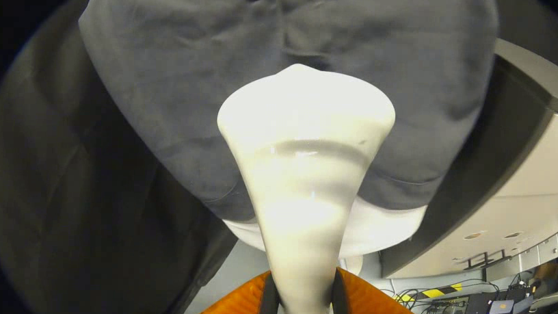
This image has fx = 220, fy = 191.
Estimate the distance from the camera to the grey shirt at (298,17). 0.152 m
What is the direct line distance between the grey shirt at (298,17) and point (398,265)? 0.750 m
Distance between point (309,286) and point (468,165) please 0.271 m
Work out how far point (390,181) is from the camera's viewpoint. 0.247 m
Camera distance of point (187,188)? 0.324 m
